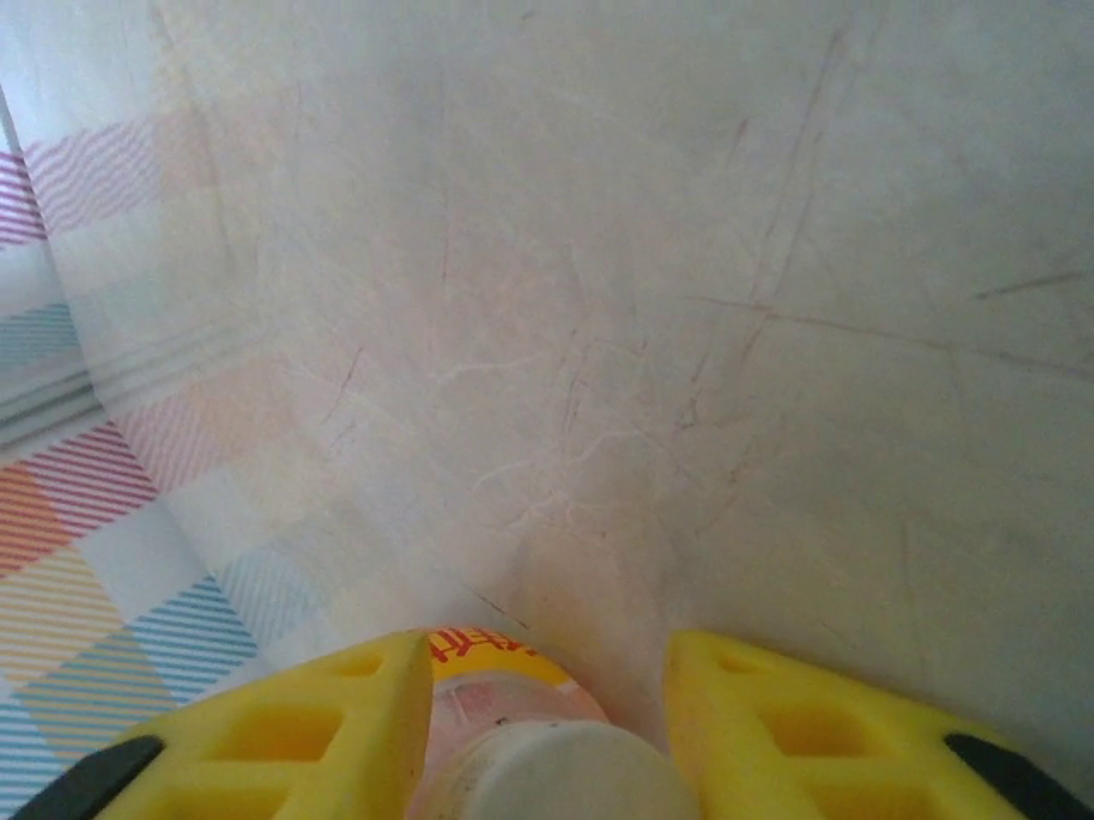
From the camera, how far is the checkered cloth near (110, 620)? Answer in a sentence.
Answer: Measured from the camera, the checkered cloth near (110, 620) is 0.585 m away.
